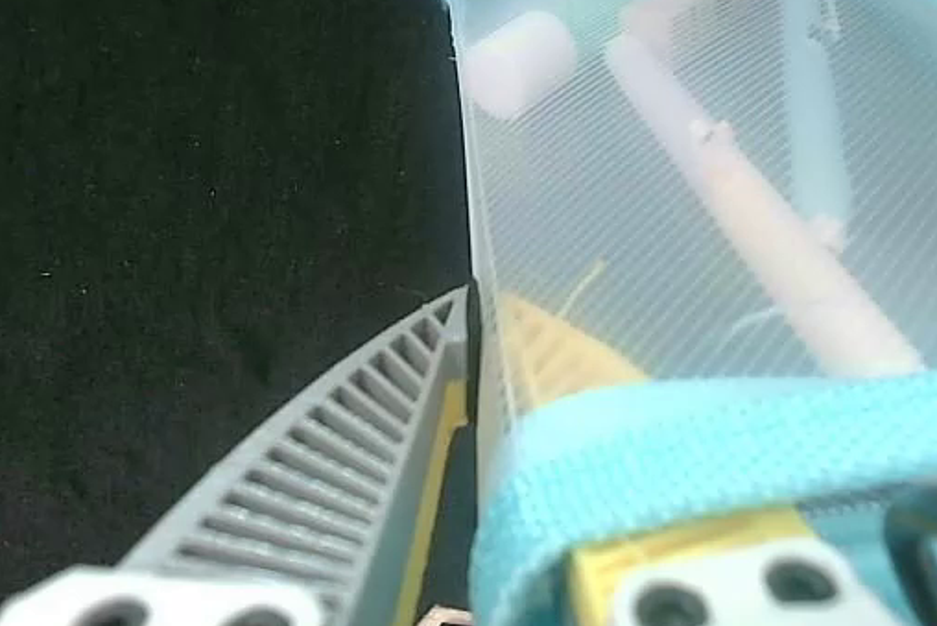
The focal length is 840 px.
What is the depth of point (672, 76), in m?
0.258
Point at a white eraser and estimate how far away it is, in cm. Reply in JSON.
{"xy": [517, 61], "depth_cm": 25.8}
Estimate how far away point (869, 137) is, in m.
0.253
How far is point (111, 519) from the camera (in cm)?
28.1
